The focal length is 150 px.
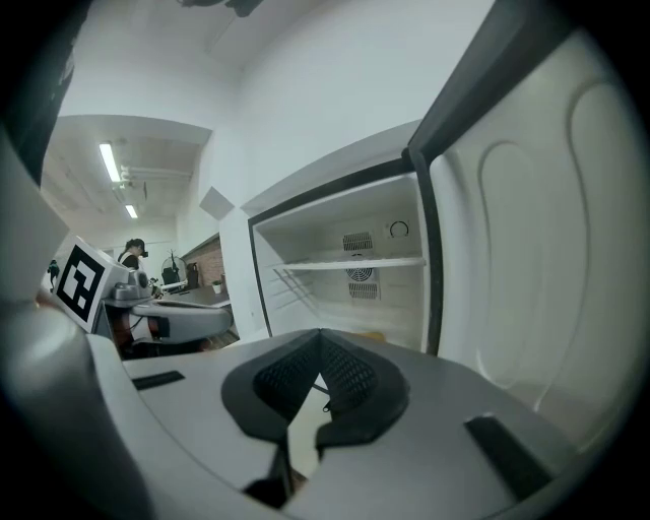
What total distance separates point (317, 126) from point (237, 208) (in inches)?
28.59

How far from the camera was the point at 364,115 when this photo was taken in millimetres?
403

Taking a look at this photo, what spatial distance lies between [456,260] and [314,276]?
48.1 cm

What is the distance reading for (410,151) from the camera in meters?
0.124

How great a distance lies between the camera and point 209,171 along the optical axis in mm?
811

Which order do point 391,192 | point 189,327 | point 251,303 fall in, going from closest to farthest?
point 189,327
point 391,192
point 251,303

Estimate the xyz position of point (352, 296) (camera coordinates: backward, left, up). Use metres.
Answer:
(-0.472, -0.089, -0.126)

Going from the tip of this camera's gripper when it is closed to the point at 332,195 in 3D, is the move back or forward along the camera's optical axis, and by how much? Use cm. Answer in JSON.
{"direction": "forward", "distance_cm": 12.3}

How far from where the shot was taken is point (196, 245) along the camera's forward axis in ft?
6.767

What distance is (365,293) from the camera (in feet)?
1.470

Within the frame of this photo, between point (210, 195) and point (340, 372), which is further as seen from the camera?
point (210, 195)

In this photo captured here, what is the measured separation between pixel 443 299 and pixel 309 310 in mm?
467

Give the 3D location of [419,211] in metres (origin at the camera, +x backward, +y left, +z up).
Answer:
(-0.179, -0.125, 0.059)

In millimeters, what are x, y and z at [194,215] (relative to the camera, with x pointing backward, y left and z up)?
(-2008, 2117, 660)

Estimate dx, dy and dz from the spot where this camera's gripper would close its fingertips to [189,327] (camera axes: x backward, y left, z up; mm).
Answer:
(-7, 126, -17)

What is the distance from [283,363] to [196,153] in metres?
3.574

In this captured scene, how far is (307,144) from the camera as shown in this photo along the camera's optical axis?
55.0 centimetres

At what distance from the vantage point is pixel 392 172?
0.173 metres

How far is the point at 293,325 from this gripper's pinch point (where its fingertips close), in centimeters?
39.4

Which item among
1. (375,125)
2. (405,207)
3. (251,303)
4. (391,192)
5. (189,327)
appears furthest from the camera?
(251,303)

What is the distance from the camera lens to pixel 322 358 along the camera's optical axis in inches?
3.78

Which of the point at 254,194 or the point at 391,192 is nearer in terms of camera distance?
the point at 391,192

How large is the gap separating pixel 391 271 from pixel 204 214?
2204 millimetres

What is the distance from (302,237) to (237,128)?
1153mm

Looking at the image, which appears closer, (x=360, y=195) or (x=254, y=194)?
(x=360, y=195)

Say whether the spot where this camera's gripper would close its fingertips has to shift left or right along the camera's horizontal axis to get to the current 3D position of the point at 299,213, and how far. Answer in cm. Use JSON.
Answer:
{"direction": "left", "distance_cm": 4.4}

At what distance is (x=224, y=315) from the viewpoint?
0.489ft
